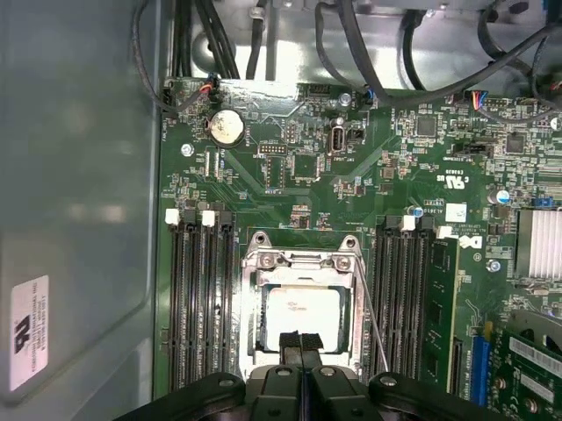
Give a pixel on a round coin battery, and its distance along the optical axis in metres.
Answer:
(226,129), 0.209 metres

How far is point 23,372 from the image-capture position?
0.103 meters

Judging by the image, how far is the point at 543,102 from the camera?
214 mm

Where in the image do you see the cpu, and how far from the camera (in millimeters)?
(303, 310), 212 millimeters

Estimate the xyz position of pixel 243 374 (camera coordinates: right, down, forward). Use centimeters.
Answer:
(-2.3, 10.1, 21.8)

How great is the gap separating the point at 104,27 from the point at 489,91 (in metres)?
0.233

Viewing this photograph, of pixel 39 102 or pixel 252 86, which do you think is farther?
pixel 252 86

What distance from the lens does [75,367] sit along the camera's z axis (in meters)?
0.132

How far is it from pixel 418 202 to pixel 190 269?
149 millimetres

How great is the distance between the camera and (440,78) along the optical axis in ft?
0.759

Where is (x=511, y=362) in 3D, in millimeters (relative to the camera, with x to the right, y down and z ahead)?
(130, 84, 194)

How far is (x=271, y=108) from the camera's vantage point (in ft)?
0.707

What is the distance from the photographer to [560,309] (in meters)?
0.226

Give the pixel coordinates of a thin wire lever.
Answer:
(373, 325)

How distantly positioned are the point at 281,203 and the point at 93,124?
0.373ft

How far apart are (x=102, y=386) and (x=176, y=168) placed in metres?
0.123

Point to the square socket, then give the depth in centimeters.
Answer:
(303, 260), 21.4 centimeters

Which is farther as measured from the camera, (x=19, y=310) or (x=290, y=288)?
(x=290, y=288)

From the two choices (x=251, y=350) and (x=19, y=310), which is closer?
(x=19, y=310)

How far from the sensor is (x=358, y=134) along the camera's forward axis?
211 mm

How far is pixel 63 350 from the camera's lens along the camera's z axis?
12.4 centimetres
